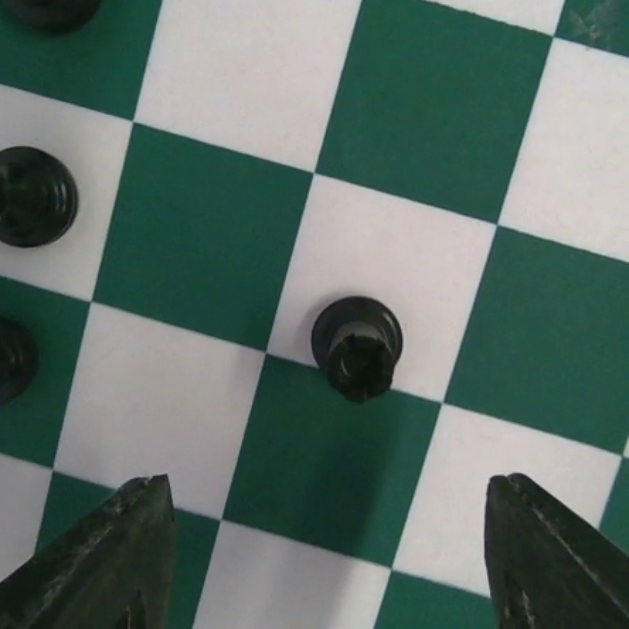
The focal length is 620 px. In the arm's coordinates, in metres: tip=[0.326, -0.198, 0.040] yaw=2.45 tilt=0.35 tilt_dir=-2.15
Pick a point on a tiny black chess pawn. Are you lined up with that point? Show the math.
Tiny black chess pawn: pixel (357, 344)
Spot straight below the gripper: (333, 443)
Offset right in the picture ≈ 0.005 m
Offset up in the picture ≈ 0.025 m
Picture right, in the arm's axes = (cos(yaw), sin(yaw)) = (cos(2.45), sin(2.45)) = (-0.770, 0.638)
Picture up, in the arm's axes = (-sin(yaw), cos(yaw)) = (-0.638, -0.770)
Move = offset right × picture right + offset up × picture up = 0.005 × (-0.770, 0.638) + 0.025 × (-0.638, -0.770) = (-0.020, -0.016) m
New position = tip + move = (0.326, -0.198) + (-0.020, -0.016) = (0.306, -0.214) m
Length of the move = √((-0.020)² + (-0.016)²) = 0.026 m
Lined up (within 0.02 m)? 0.026 ≥ 0.02, so no
